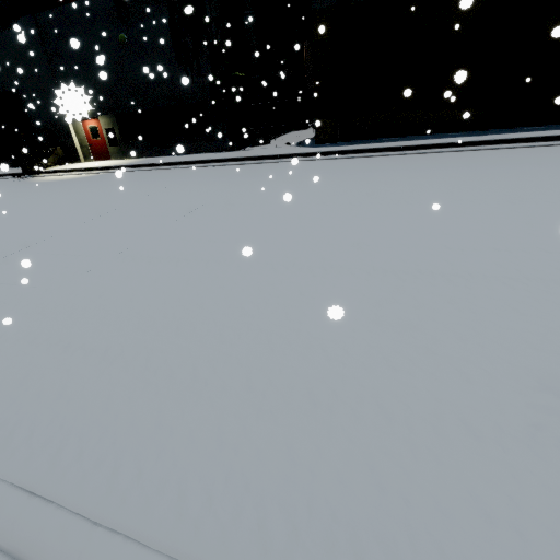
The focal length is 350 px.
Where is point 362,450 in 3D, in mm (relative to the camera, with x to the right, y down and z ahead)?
(636, 1336, 2702)

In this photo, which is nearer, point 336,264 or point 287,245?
point 336,264

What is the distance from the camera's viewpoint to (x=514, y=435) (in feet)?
9.01

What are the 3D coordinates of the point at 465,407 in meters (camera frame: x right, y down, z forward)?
(1.56, 1.09, 3.03)

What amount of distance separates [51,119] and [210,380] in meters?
25.1

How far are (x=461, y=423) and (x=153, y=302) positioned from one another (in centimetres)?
414

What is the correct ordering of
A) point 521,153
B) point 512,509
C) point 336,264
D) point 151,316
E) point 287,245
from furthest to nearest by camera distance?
point 521,153, point 287,245, point 336,264, point 151,316, point 512,509

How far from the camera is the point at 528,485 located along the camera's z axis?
2407 mm

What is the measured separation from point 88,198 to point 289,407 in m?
12.9

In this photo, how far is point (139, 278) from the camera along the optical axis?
5970mm

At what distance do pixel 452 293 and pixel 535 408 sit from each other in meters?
1.95

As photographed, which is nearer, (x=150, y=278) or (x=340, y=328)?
(x=340, y=328)

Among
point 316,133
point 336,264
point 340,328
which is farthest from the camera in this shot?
point 316,133

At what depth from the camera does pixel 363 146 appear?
50.1ft

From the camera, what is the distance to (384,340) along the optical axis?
12.9 ft

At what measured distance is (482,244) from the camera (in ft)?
19.8

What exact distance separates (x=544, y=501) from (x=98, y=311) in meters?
5.28

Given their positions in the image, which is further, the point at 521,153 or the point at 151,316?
the point at 521,153

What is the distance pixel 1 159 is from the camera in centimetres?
2486

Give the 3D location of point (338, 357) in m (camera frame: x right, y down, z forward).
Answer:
(0.61, 0.83, 3.72)

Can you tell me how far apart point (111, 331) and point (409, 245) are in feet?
16.3

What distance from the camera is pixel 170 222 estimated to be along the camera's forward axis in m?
8.92

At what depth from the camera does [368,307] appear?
4535 millimetres
